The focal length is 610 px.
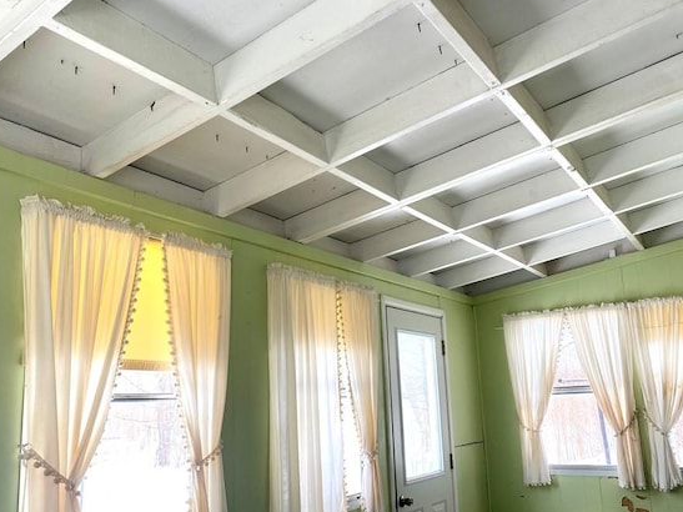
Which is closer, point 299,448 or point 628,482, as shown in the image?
point 299,448

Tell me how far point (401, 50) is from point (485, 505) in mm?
4428

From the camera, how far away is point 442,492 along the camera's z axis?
4.79 m

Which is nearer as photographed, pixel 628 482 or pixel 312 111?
pixel 312 111

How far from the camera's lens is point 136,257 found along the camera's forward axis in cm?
260

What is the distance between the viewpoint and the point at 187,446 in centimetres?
267

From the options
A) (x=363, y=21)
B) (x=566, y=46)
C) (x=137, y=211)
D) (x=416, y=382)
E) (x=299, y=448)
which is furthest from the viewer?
(x=416, y=382)

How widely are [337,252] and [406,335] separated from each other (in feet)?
3.28

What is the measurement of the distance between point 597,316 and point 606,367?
1.38 feet

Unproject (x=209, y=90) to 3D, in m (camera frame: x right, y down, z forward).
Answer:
(-0.48, -0.60, 2.21)

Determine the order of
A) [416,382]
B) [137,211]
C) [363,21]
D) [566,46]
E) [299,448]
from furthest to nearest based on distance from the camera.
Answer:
[416,382] → [299,448] → [137,211] → [566,46] → [363,21]

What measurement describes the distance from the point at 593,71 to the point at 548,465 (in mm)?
3689

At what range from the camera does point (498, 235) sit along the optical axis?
4565mm

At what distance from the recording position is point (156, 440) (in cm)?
265

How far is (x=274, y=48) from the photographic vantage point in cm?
210

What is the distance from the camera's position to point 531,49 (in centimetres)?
234

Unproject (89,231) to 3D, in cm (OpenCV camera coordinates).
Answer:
(-100, -10, 241)

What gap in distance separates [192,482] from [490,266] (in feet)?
10.8

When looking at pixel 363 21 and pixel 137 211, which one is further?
pixel 137 211

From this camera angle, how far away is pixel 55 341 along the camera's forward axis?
2203mm

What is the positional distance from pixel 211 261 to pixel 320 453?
1244 millimetres

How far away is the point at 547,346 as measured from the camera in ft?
17.4

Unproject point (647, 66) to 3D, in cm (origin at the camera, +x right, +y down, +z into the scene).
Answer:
(133, -82, 271)
